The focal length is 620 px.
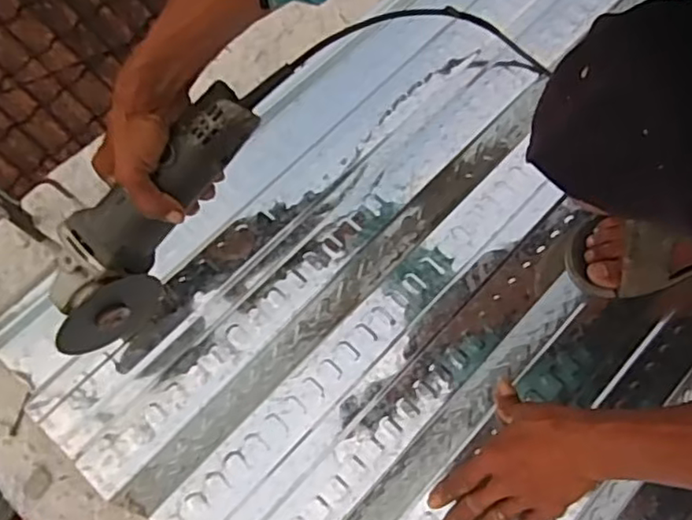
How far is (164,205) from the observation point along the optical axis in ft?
1.806

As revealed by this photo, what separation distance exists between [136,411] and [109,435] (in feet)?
0.103

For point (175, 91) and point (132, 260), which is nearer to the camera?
point (175, 91)

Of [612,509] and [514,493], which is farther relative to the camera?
[612,509]

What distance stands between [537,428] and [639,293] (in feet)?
0.733

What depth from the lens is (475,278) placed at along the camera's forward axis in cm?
68.9

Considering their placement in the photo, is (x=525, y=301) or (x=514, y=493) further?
(x=525, y=301)

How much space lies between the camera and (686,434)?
1.282ft

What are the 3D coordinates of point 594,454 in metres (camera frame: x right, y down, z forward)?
(0.194, 0.151, 0.457)

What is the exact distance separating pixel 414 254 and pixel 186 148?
0.900 ft

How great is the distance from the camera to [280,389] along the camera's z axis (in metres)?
0.664

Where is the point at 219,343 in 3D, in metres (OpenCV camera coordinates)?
(-0.123, 0.084, 0.636)

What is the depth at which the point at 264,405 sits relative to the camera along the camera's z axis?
2.166 feet

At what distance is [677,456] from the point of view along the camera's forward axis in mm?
397

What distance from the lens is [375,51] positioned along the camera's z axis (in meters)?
0.797

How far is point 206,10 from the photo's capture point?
469 millimetres

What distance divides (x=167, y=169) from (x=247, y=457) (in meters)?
0.298

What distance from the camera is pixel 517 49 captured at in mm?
717

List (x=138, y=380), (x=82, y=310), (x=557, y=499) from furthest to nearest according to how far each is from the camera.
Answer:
(x=138, y=380), (x=82, y=310), (x=557, y=499)

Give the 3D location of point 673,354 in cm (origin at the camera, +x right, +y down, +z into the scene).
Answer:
(34.8, 10.1, 61.6)

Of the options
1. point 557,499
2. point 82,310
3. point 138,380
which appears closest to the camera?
point 557,499

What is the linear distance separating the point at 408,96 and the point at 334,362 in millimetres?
322

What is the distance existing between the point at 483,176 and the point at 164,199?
36.3 cm
